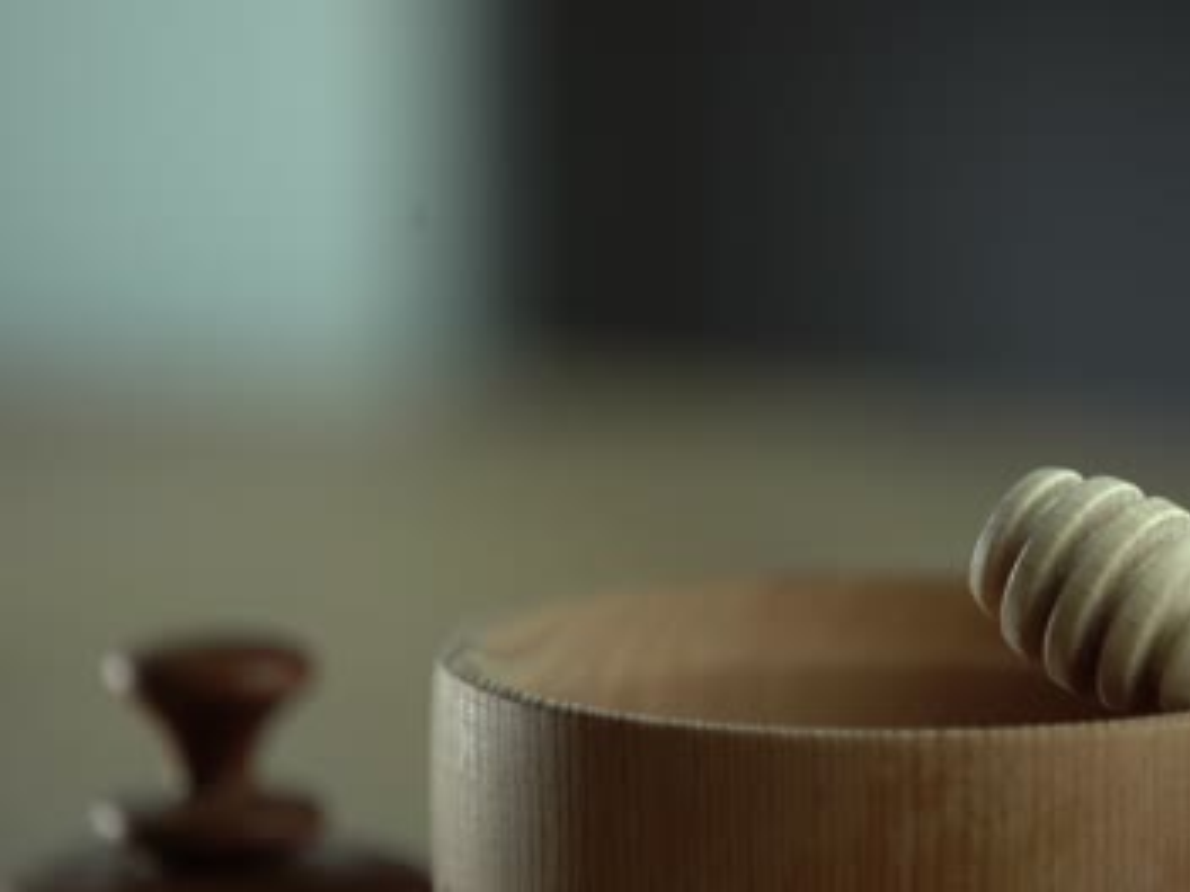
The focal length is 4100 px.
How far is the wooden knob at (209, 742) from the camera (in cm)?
59.6
